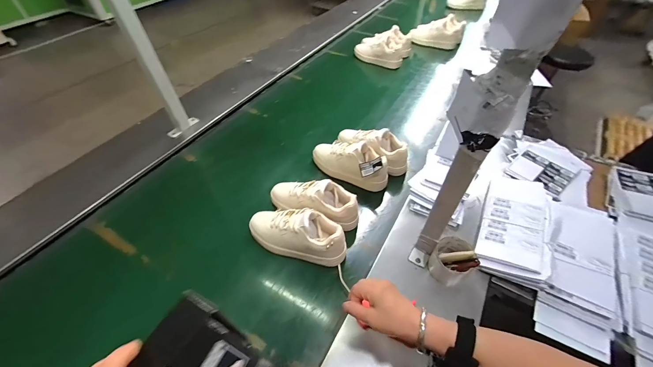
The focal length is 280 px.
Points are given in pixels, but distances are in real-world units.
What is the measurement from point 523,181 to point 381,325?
26.32 inches

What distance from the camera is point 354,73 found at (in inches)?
50.99

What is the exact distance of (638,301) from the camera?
55.0 cm

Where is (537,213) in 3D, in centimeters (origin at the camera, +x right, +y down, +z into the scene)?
(50.8, 7.3, 66.8)

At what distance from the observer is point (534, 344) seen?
12.74 inches

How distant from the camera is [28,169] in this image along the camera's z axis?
1.977 meters

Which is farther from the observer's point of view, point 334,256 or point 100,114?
point 100,114

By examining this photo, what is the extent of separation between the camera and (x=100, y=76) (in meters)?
2.166

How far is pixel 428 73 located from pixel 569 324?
3.596ft

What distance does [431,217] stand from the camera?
0.562m

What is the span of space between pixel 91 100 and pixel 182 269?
7.513 feet

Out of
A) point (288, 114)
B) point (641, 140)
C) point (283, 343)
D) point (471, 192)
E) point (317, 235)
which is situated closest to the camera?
point (283, 343)

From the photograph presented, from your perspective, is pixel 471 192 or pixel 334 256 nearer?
pixel 334 256

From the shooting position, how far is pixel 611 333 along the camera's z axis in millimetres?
530

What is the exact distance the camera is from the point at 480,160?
0.416 m

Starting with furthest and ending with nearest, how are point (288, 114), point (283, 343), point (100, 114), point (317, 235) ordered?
point (100, 114), point (288, 114), point (317, 235), point (283, 343)

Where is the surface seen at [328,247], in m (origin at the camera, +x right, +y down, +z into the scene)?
(0.004, 0.141, 0.615)

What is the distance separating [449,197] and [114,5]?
2.941 feet

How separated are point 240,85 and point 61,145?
1868 mm

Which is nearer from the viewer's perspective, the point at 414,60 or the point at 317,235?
the point at 317,235

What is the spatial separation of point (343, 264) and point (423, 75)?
1009 millimetres

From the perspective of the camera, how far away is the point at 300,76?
4.195 feet

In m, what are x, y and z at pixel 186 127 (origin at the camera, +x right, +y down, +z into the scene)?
(-0.497, -0.198, 0.986)
